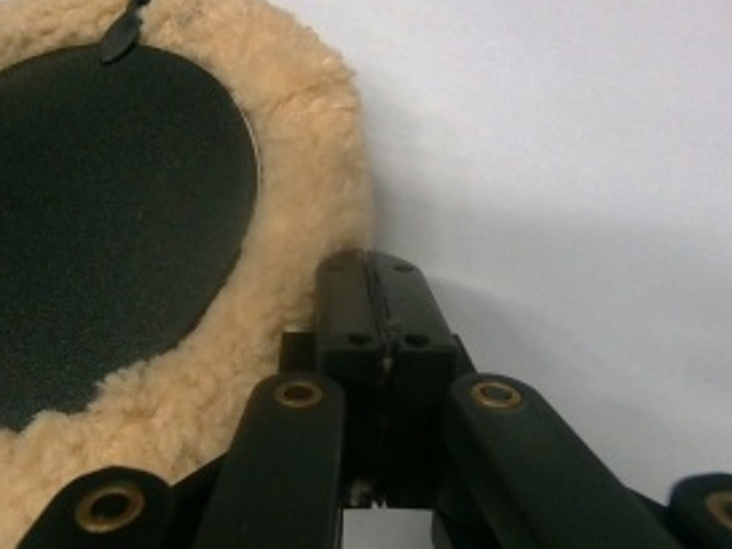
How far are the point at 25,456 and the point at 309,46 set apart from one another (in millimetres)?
92

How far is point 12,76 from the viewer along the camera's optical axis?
128 millimetres

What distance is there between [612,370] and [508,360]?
19mm

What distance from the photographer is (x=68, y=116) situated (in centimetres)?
12.1

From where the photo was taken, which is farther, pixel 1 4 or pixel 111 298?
pixel 1 4

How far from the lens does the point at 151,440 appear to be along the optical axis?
74 mm

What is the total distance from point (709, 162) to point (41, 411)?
0.142 metres

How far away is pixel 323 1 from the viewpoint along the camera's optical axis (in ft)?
0.548

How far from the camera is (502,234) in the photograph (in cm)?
13.0

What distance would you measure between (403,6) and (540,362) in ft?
0.346

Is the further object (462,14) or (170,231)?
(462,14)

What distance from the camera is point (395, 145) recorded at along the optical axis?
142mm

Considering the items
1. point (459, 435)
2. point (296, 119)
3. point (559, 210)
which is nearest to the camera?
point (459, 435)

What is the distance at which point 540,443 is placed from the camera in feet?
0.213

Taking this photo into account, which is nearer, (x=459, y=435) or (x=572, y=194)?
(x=459, y=435)

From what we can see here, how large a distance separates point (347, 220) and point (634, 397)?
65mm

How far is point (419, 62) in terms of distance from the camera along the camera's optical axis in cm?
15.3

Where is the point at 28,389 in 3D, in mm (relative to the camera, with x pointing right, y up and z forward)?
(-57, -20, 93)

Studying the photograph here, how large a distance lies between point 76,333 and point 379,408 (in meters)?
0.057

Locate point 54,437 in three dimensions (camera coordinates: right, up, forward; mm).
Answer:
(-49, -26, 86)

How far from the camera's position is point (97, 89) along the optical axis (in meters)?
0.124

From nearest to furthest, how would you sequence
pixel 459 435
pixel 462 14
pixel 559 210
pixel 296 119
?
pixel 459 435 → pixel 296 119 → pixel 559 210 → pixel 462 14

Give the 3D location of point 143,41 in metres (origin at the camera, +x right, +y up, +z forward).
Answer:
(-0.051, 0.054, 0.129)
